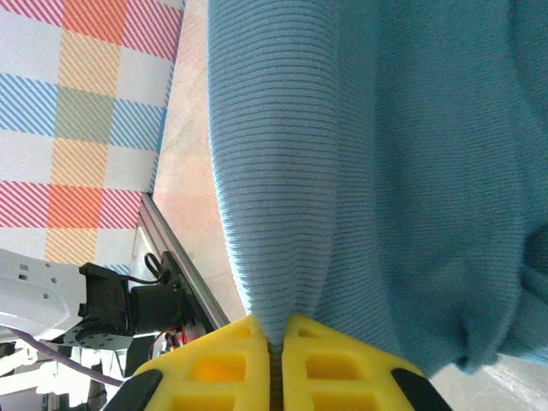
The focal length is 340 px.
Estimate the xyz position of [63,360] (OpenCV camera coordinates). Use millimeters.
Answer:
(-211, 158, 341)

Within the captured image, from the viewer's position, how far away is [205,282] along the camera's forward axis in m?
0.420

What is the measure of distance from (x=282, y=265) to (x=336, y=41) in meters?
0.057

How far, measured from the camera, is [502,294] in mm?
126

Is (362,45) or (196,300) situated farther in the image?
(196,300)

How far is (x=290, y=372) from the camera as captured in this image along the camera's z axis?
0.062 metres

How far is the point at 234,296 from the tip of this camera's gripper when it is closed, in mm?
262

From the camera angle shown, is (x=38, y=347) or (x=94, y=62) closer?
(x=38, y=347)

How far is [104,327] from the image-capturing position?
361mm

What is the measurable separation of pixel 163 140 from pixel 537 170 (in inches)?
21.57

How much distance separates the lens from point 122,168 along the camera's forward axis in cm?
65.0

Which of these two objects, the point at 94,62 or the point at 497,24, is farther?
the point at 94,62

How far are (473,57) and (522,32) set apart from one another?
0.020 meters

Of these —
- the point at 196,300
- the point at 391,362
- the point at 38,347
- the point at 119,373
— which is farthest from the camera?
the point at 119,373

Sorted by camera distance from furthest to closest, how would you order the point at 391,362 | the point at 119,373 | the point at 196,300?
the point at 119,373 > the point at 196,300 > the point at 391,362

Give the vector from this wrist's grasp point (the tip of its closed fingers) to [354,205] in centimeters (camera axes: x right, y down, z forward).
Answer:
(2.5, -3.6, 1.1)

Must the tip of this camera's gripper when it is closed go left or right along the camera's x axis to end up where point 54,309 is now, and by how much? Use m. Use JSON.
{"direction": "left", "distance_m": 0.209}

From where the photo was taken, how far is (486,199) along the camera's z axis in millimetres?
133

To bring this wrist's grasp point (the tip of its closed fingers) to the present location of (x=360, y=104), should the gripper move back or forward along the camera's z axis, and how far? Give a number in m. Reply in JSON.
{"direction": "forward", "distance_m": 0.018}

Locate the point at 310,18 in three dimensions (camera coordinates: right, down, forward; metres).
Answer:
(0.009, -0.043, 0.077)

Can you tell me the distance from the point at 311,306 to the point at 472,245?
0.085 metres

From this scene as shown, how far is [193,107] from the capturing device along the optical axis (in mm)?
473

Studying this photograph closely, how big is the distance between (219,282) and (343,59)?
31.2cm

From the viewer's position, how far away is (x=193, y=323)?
408mm

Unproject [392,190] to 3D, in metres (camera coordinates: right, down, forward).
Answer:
(0.052, -0.007, 0.142)

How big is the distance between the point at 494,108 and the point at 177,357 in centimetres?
14.9

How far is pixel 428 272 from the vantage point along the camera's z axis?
143mm
